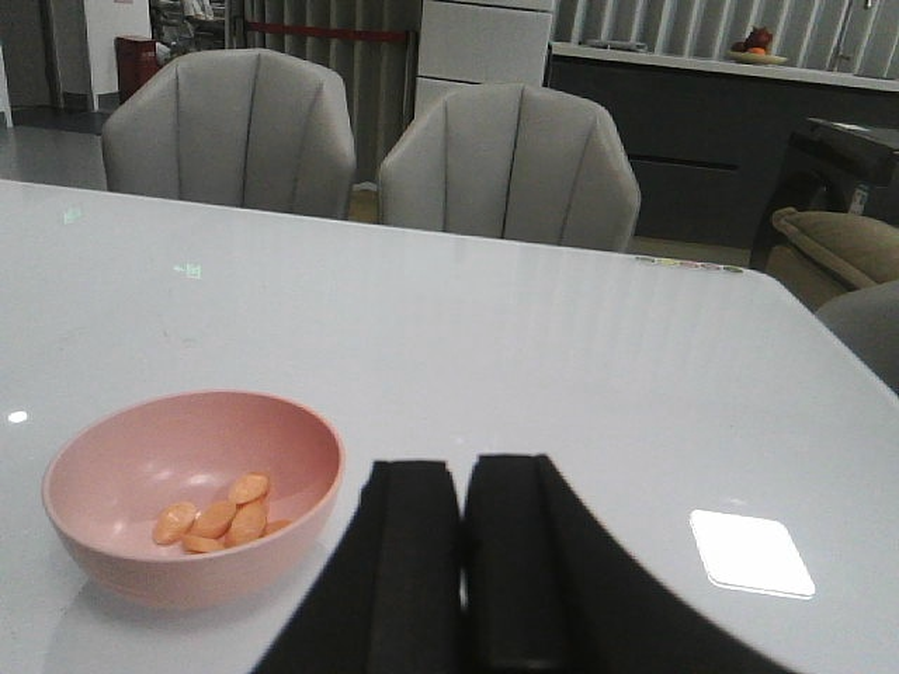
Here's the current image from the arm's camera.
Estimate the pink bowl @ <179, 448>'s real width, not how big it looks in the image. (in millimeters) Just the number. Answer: 135
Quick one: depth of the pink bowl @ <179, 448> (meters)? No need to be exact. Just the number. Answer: 0.40
